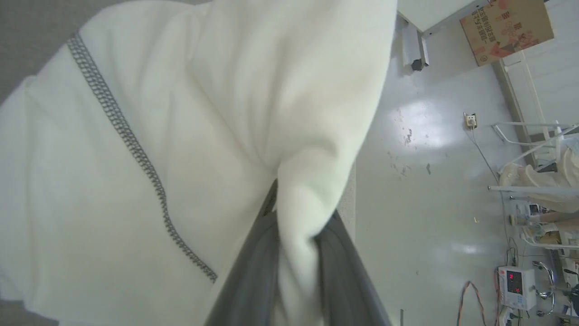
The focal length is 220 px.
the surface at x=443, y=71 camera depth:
1.35m
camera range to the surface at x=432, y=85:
1.22m
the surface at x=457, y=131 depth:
1.28m
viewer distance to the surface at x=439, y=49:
1.38m
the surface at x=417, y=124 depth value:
1.05m
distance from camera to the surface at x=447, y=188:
1.09m
